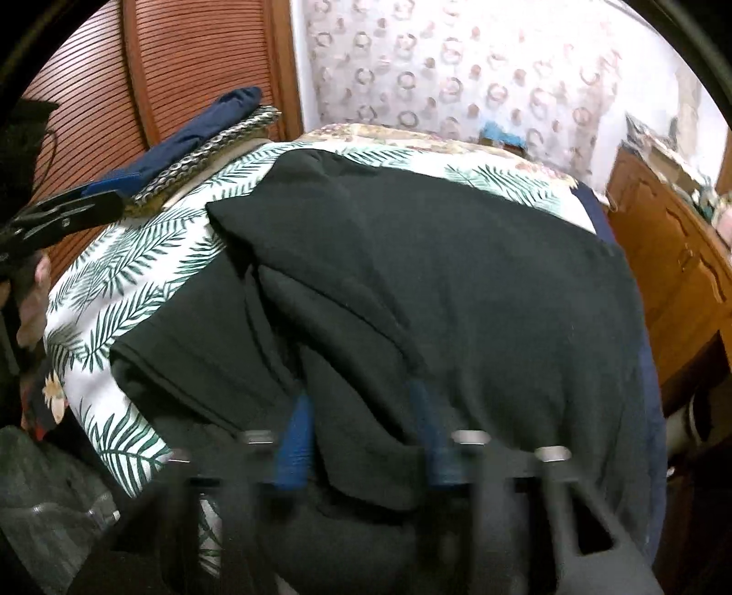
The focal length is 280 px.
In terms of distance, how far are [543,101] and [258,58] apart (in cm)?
160.0

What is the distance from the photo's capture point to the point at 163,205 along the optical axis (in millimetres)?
216

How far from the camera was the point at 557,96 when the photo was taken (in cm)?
118.8

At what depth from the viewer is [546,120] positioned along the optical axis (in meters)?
1.327

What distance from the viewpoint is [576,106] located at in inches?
46.00

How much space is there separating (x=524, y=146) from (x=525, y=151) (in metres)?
0.034

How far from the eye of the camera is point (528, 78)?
1.196 meters

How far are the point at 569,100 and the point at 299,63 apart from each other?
1.832m

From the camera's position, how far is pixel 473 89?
4.570ft

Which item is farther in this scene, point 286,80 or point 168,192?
point 286,80

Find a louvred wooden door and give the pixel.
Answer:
(151,69)

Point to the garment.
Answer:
(458, 275)

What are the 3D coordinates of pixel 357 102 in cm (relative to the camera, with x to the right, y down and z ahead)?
(-4.9, -136.7, 170.4)

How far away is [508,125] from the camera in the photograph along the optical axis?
1463 mm

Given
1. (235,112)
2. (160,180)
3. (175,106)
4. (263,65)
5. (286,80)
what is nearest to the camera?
(160,180)

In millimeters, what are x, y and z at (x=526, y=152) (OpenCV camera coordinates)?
(1022, -948, 1502)

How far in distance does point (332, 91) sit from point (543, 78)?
141.1cm

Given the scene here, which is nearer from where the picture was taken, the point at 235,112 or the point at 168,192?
the point at 168,192

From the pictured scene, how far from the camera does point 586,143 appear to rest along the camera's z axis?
1292 mm
